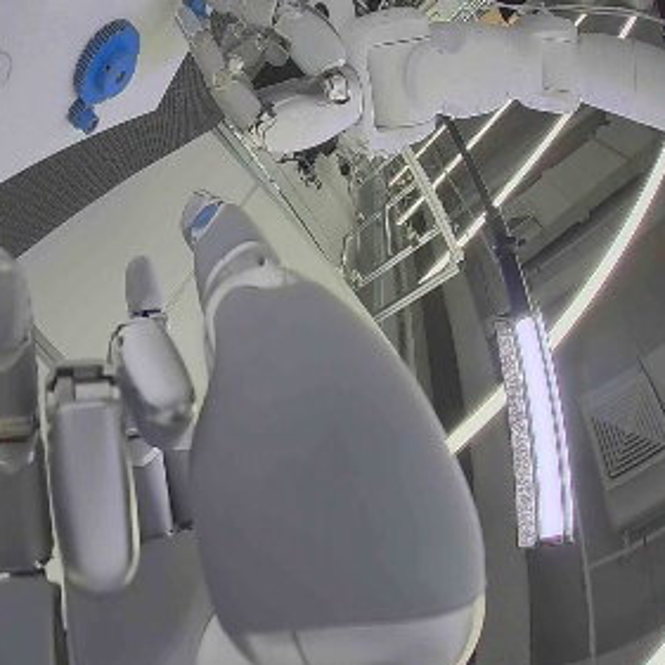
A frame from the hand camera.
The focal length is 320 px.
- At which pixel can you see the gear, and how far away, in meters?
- (x=107, y=55), 0.15 meters
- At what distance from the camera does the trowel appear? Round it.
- I don't see any trowel in this image.
